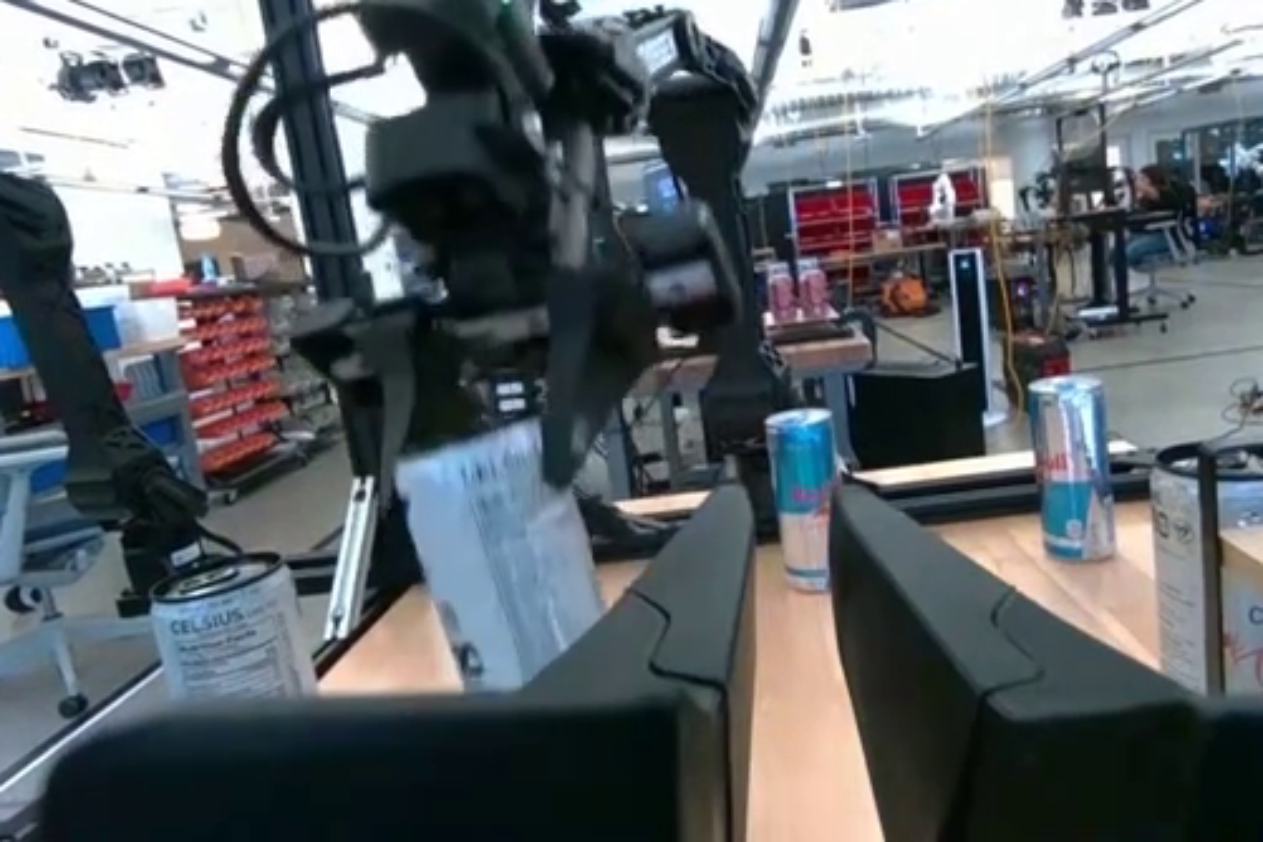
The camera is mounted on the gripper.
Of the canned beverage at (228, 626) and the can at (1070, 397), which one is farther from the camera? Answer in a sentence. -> Comparing the can at (1070, 397) with the canned beverage at (228, 626), the object at greater depth is the can.
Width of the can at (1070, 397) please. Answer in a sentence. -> The can at (1070, 397) measures 1.9 inches across.
